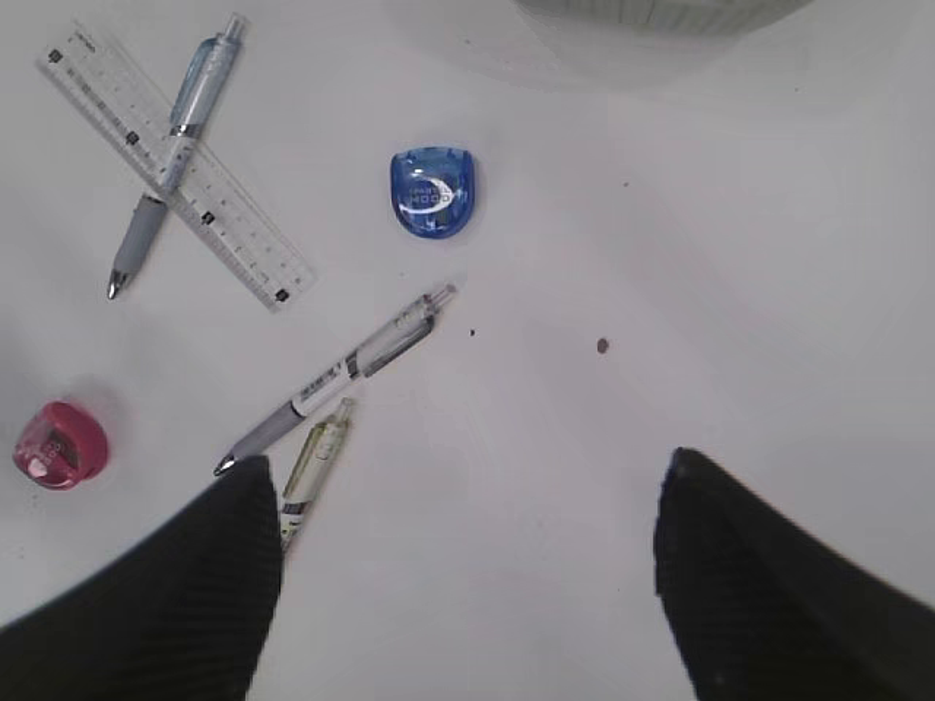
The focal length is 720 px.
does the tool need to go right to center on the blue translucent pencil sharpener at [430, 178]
no
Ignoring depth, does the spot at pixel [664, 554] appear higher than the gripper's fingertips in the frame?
no
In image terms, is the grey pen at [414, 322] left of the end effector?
yes
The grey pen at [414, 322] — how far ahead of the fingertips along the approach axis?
20.3 cm
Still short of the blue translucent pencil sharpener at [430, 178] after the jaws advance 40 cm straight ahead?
no
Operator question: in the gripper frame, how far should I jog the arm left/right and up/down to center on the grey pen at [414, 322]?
1.9 cm left / 6.3 cm down
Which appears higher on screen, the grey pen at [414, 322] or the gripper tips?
the grey pen at [414, 322]
